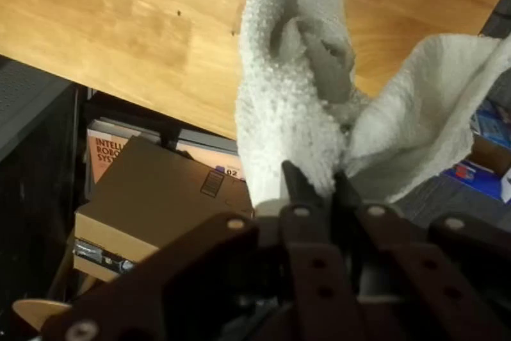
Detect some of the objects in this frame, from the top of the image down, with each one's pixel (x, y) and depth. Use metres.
book: [106, 137]; 1.173 m
book: [219, 153]; 1.088 m
brown cardboard box: [151, 195]; 1.024 m

